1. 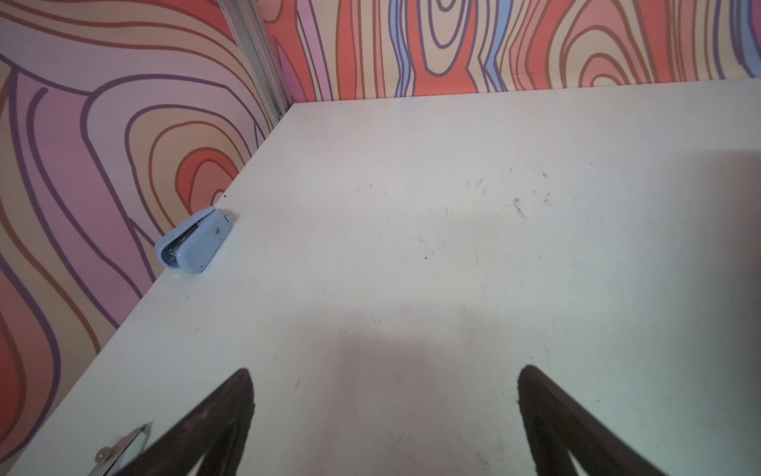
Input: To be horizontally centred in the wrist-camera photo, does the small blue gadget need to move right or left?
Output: right
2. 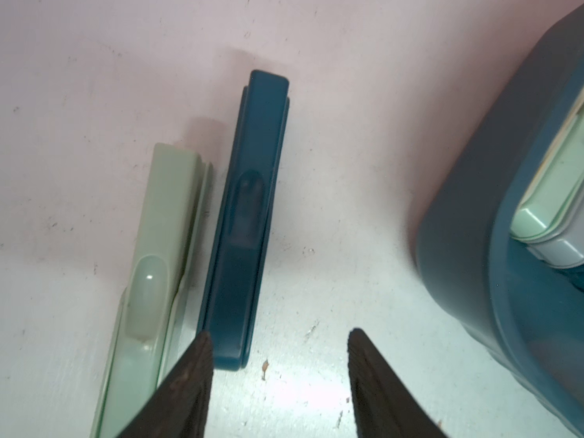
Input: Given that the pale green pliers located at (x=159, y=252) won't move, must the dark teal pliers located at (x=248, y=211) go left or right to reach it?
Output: left
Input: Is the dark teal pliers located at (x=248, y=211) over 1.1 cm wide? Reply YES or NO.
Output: YES
